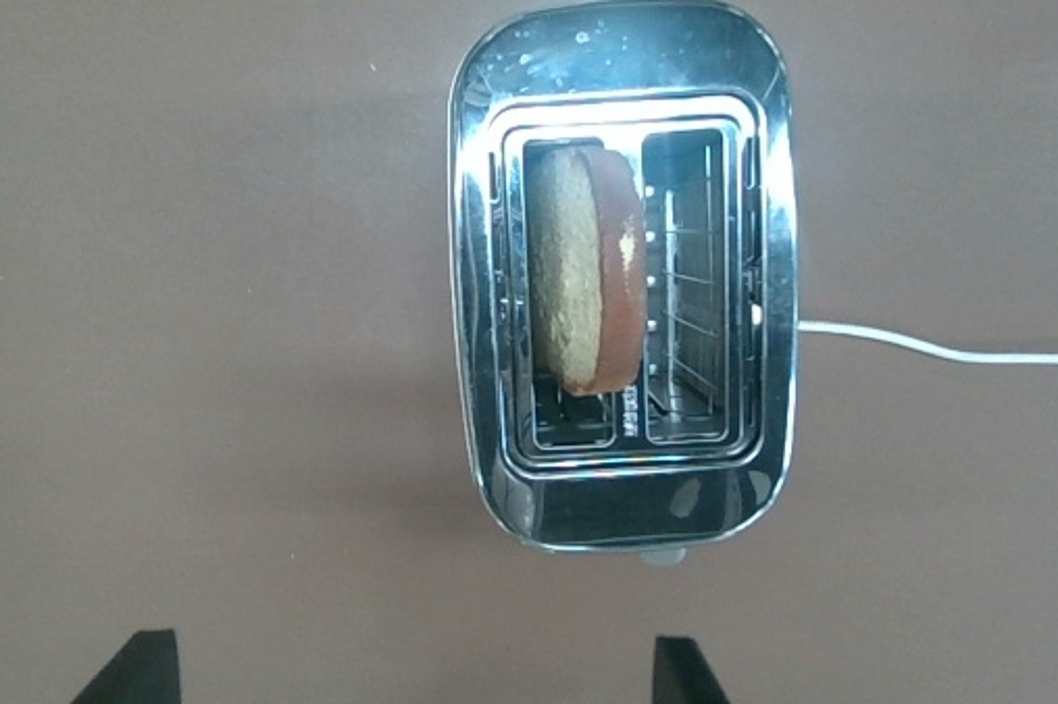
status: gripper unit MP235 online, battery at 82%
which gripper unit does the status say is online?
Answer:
the status says gripper unit MP235 is online.
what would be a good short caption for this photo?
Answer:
shiny toaster seen from above
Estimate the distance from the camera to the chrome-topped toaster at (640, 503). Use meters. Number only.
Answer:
0.372
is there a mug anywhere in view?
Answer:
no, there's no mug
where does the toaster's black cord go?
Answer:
the cord is actually white, and it runs off to the right side of the photo.
